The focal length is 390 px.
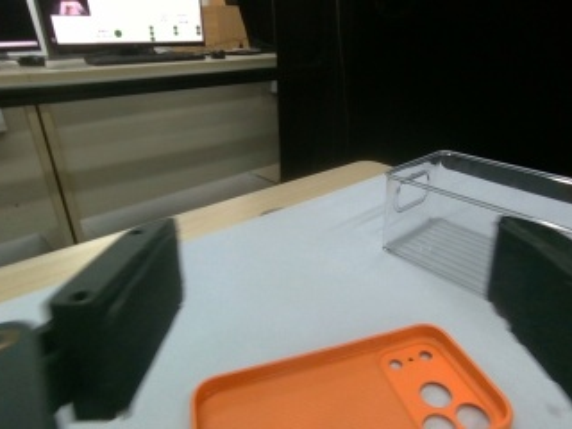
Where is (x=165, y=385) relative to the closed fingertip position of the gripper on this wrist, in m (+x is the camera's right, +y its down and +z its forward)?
(-0.082, 0.090, 0.109)

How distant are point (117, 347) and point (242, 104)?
167.0 centimetres

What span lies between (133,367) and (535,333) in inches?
3.21

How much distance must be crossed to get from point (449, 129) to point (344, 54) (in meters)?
0.472

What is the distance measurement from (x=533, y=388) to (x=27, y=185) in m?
1.414

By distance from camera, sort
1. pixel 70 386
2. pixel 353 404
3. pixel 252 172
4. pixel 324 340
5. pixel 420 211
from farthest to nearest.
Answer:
pixel 252 172
pixel 420 211
pixel 324 340
pixel 353 404
pixel 70 386

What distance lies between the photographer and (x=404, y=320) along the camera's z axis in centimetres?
26.6

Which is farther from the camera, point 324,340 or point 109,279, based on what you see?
point 324,340

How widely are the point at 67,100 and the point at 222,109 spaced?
2.528ft

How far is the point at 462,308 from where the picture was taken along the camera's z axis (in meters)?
0.276

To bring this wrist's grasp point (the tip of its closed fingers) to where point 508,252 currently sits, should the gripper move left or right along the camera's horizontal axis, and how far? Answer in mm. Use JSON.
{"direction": "right", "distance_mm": 37}

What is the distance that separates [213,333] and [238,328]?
0.017m

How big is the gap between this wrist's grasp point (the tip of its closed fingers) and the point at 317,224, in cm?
28.6

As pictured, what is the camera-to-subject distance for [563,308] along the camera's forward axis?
0.226ft

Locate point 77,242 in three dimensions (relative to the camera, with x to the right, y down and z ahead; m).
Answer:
(-0.745, 0.100, 1.409)

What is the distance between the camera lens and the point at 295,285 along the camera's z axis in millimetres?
306

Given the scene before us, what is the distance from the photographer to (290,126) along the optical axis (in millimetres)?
1410

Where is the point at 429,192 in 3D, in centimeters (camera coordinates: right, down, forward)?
(11.1, -1.7, 29.4)

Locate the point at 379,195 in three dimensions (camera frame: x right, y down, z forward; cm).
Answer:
(11.3, -2.3, 46.4)

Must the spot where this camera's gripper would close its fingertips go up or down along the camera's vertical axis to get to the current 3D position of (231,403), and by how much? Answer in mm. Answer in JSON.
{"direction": "down", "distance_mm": 93}

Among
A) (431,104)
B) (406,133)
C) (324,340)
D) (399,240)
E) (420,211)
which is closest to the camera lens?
(324,340)

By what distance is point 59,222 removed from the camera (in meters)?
1.345

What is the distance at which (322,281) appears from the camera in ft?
1.017

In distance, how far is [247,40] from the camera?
2.025 m

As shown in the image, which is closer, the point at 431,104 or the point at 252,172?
the point at 431,104

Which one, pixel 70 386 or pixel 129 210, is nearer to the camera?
pixel 70 386

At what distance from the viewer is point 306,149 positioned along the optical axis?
1.481 meters
